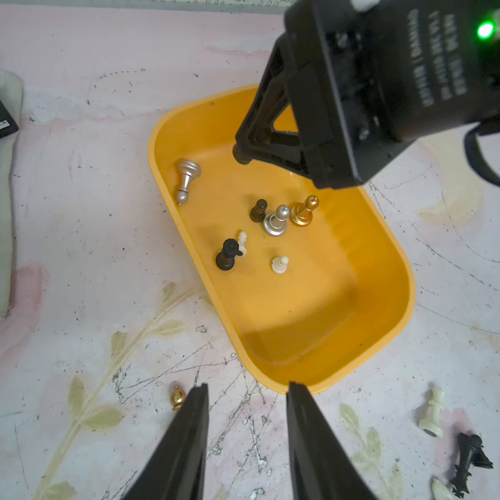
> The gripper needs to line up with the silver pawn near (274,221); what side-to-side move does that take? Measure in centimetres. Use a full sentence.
The lateral move that lines the hand up with the silver pawn near (274,221) is 2.6 cm right.
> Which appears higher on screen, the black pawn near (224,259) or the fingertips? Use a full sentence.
In the image, the black pawn near (224,259) appears higher than the fingertips.
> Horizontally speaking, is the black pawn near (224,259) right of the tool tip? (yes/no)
no
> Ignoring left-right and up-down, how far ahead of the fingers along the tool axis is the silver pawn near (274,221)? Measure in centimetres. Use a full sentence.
The gripper's remaining advance to be level with the silver pawn near (274,221) is 20.0 cm.
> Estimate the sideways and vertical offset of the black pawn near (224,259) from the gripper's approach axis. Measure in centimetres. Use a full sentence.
In the end effector's frame, pointing the fingers straight at the black pawn near (224,259) calls for a shift of 2.2 cm left and 4.1 cm down.
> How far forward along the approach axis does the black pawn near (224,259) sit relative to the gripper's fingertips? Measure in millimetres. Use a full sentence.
Along the tool axis, the black pawn near (224,259) sits beyond the tool tip by 162 mm.
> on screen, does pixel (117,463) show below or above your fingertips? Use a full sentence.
In the picture, pixel (117,463) is below the fingertips.
